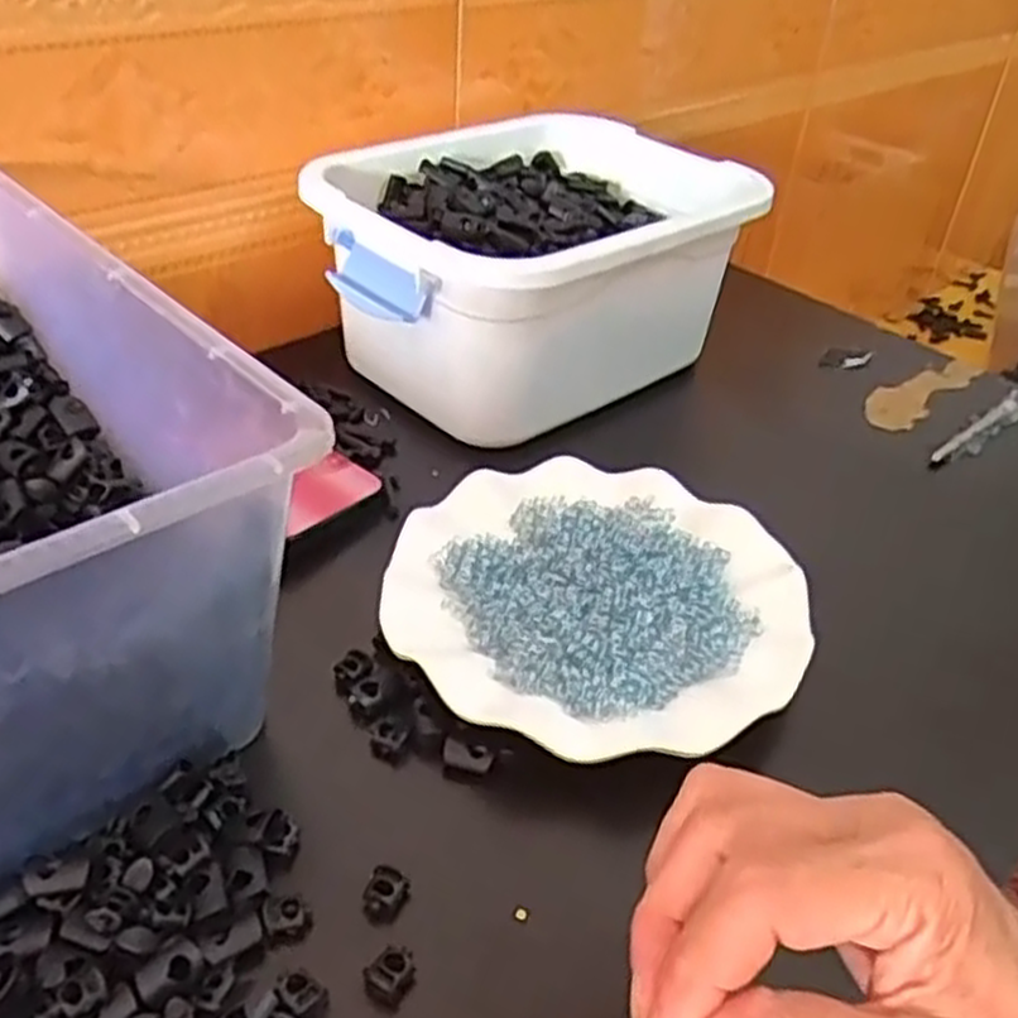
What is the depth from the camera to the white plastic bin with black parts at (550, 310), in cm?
60.0
